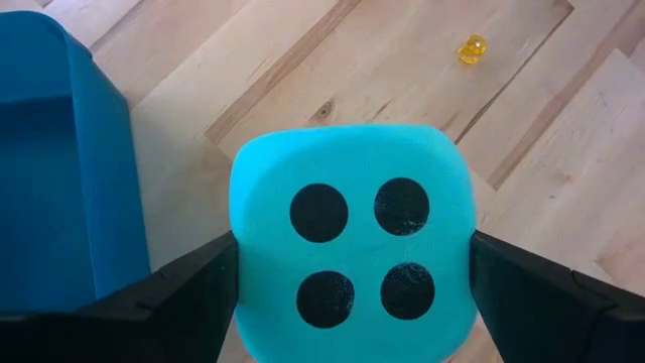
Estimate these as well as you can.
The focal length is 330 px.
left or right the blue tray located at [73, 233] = left
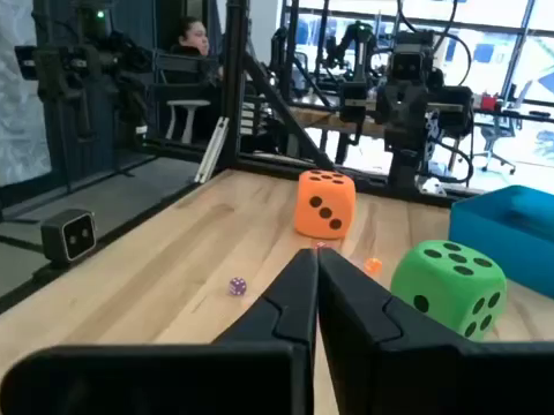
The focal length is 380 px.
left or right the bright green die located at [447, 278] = right
